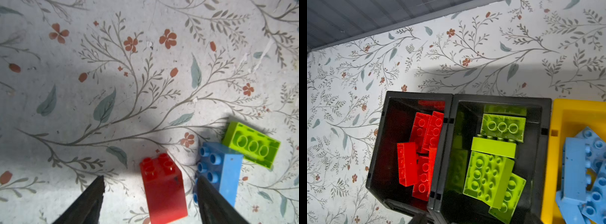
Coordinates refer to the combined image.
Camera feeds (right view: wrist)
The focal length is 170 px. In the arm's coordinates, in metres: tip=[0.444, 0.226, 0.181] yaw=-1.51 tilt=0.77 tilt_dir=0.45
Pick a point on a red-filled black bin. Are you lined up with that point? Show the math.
Red-filled black bin: pixel (416, 96)
Spot straight below the gripper: (515, 193)
Offset right in the picture: about -0.126 m
Offset up in the picture: about 0.125 m
Picture right, in the arm's axes = (cos(yaw), sin(yaw)) = (cos(-1.51), sin(-1.51)) = (0.061, -0.998)
Picture up, in the arm's axes = (-sin(yaw), cos(yaw)) = (0.998, 0.061)
Move = offset right * picture right + offset up * picture up = -0.126 * (0.061, -0.998) + 0.125 * (0.998, 0.061) = (0.117, 0.133) m
Target = tip + move = (0.444, 0.226) + (0.117, 0.133) = (0.561, 0.359) m
Length of the move = sqrt(0.117^2 + 0.133^2) = 0.177 m
Lined up (within 0.02 m)? 0.177 >= 0.02, so no
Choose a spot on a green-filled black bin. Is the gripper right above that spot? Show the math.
Green-filled black bin: pixel (501, 99)
Spot straight below the gripper: (515, 193)
Offset right in the picture: about -0.002 m
Offset up in the picture: about 0.105 m
Picture right, in the arm's axes = (cos(yaw), sin(yaw)) = (cos(-1.51), sin(-1.51)) = (0.061, -0.998)
Picture up, in the arm's axes = (-sin(yaw), cos(yaw)) = (0.998, 0.061)
Move = offset right * picture right + offset up * picture up = -0.002 * (0.061, -0.998) + 0.105 * (0.998, 0.061) = (0.105, 0.008) m
Target = tip + move = (0.444, 0.226) + (0.105, 0.008) = (0.549, 0.234) m
Length of the move = sqrt(0.105^2 + 0.008^2) = 0.105 m
Lined up (within 0.02 m)? 0.105 >= 0.02, so no
